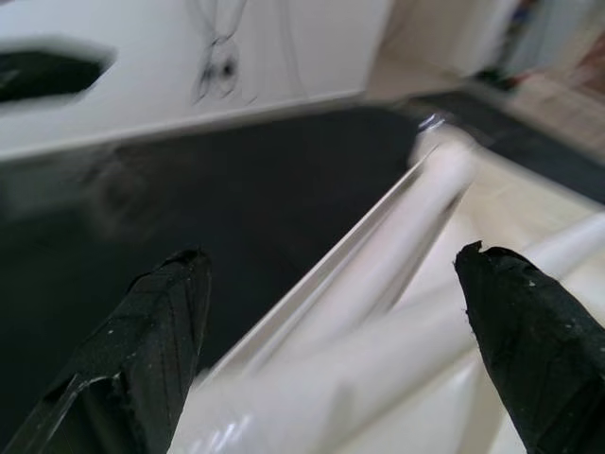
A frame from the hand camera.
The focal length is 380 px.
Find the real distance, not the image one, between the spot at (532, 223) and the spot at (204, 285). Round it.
approximately 36 cm

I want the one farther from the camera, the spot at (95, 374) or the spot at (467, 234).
the spot at (467, 234)

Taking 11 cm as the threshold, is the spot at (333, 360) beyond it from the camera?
yes

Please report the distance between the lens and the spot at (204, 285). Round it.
approximately 10 cm

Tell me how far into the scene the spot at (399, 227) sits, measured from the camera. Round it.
approximately 29 cm

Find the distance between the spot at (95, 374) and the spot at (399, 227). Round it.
approximately 25 cm

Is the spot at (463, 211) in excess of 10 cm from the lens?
yes

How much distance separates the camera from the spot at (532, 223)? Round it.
approximately 37 cm

